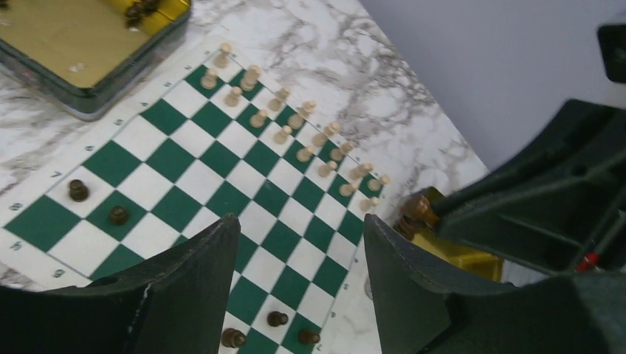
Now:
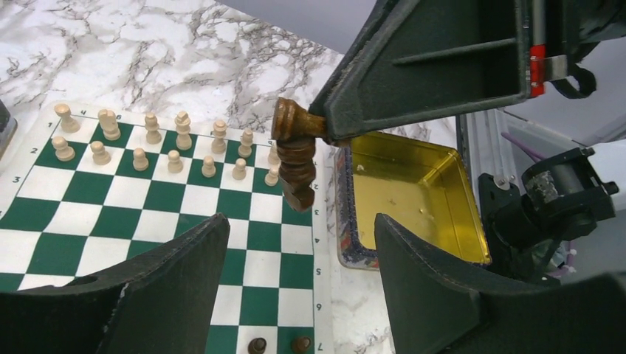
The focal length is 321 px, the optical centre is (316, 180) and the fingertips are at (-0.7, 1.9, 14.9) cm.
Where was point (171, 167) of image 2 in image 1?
[278, 137]
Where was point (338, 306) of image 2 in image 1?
[347, 323]
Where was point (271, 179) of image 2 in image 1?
[346, 191]
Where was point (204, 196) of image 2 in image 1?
[290, 174]
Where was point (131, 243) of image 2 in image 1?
[223, 183]
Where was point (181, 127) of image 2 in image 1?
[305, 112]
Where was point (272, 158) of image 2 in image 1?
[354, 173]
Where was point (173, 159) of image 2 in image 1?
[284, 133]
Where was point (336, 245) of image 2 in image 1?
[368, 274]
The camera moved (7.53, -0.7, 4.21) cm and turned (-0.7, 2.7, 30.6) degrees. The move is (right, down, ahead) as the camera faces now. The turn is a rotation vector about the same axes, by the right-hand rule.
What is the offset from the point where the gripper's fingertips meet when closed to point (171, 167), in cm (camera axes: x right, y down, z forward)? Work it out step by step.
Match in image 1: (278, 137)
Lens distortion: small
Without the rotation = (278, 137) rotated by (0.7, -2.7, -30.6) degrees = (245, 162)
Disparity in x = 245 - 171 = 74 px
Pixels from centre = 245 - 316 = -71 px
Depth = (focal length × move right - pixels from centre × move ahead) / disparity = (321 × 7.53 - (-71) × 4.21) / 74 = (2417.13 - (-298.91)) / 74 = 2716.04 / 74 = 36.7 cm
Right of the camera = (x - centre x) × depth / focal length = (171 - 316) × 36.7 / 321 = -16.6 cm
Down from the camera = (y - centre y) × depth / focal length = (167 - 180) × 36.7 / 321 = -1.5 cm
Offset = (right, down, depth) - fingertips = (-16.6, -1.5, 36.7) - (-0.7, 1.9, 14.9) = (-15.9, -3.4, 21.8) cm
Between the fingers? no
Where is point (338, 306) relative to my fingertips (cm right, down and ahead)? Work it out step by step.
Match in image 1: (347, 323)
Lens distortion: small
Without the rotation = (347, 323) rotated by (0.7, -2.7, -30.6) degrees = (399, 286)
Disparity in x = 399 - 338 = 61 px
Pixels from centre = 399 - 316 = 83 px
Depth = (focal length × move right - pixels from centre × move ahead) / disparity = (321 × 7.53 - 83 × 4.21) / 61 = (2417.13 - 349.43) / 61 = 2067.7 / 61 = 33.9 cm
Right of the camera = (x - centre x) × depth / focal length = (338 - 316) × 33.9 / 321 = 2.3 cm
Down from the camera = (y - centre y) × depth / focal length = (306 - 180) × 33.9 / 321 = 13.3 cm
Offset = (right, down, depth) - fingertips = (2.3, 13.3, 33.9) - (-0.7, 1.9, 14.9) = (3.0, 11.4, 19.0) cm
Between the fingers? no
